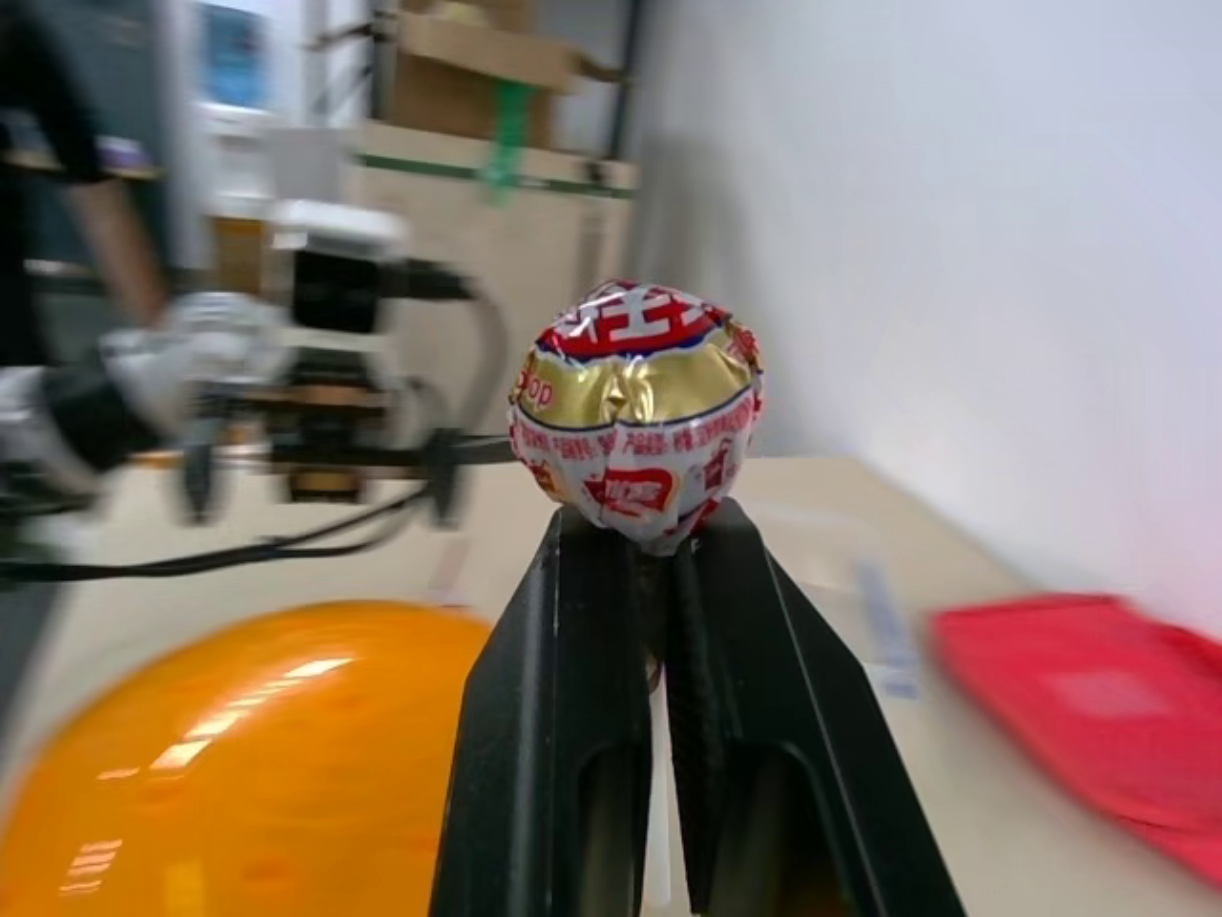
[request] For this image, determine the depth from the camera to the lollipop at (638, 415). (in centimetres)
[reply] 6.8 centimetres
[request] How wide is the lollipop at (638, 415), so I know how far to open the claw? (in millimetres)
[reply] 24 millimetres
